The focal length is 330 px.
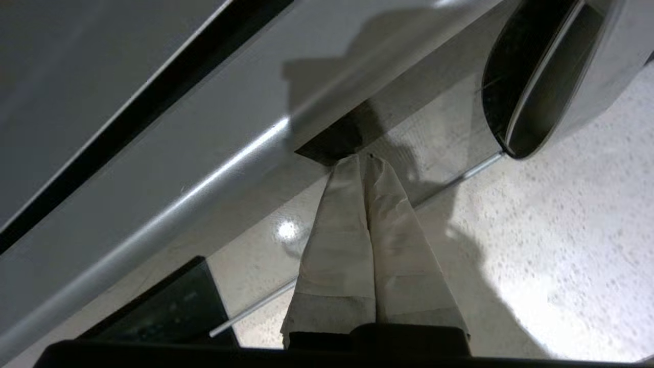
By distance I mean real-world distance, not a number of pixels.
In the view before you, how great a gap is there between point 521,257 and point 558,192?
6.6 cm

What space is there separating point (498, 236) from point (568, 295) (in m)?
0.070

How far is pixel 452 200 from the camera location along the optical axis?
12.54 inches

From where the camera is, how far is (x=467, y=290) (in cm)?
30.1

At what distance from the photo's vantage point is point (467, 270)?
30.4 cm

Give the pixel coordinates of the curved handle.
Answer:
(541, 81)

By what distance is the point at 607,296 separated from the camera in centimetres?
26.1

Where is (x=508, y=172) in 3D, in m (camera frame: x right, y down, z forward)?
(0.169, -0.012, 0.303)

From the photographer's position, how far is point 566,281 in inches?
10.77

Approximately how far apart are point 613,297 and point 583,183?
95mm

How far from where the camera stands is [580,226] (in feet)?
0.908

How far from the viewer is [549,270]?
0.279 meters

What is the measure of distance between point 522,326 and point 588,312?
0.051 meters

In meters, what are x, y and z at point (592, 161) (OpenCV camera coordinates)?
(0.231, -0.020, 0.281)

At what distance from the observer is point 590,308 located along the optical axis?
10.40 inches
